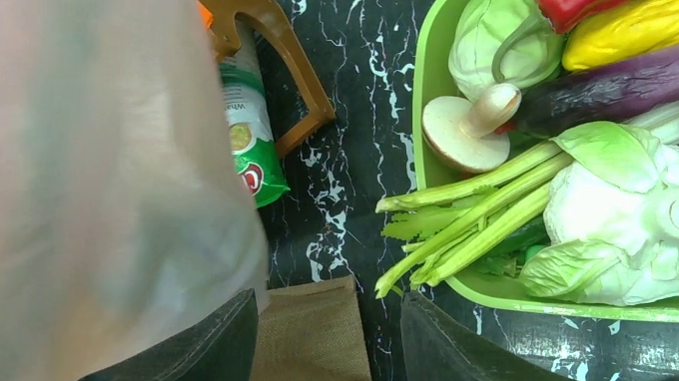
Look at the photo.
1. If the yellow toy vegetable located at [648, 24] were turned to face toward the mushroom located at [460, 123], which way would it face in the image, left or right?
Left.
2. If I put my fingers on the right side of the yellow toy vegetable located at [648, 24], from the camera's view, are they between the yellow toy vegetable located at [648, 24] and the mushroom located at [460, 123]?
No.
3. Suppose the picture is drawn on a screen starting at its bottom row. Which shows up first, the yellow toy vegetable located at [648, 24] or the mushroom located at [460, 123]?
The mushroom.
